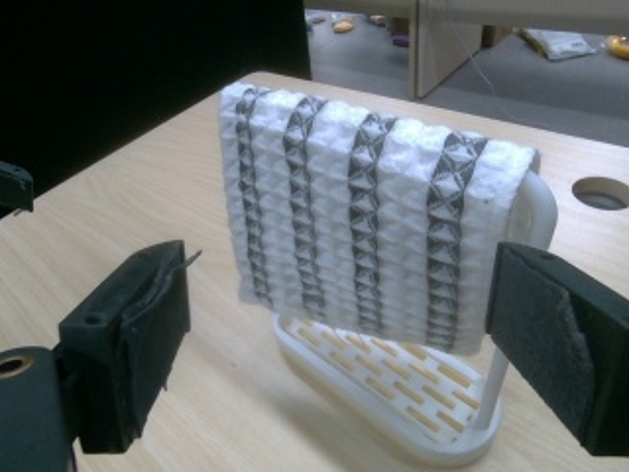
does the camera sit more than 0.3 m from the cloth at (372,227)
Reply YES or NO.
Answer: NO
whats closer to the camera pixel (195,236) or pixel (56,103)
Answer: pixel (195,236)
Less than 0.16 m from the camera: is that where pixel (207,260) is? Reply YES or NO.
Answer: NO
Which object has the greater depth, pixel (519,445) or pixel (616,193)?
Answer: pixel (616,193)
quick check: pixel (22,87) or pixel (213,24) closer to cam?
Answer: pixel (22,87)
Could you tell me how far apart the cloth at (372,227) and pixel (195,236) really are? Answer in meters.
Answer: 0.294
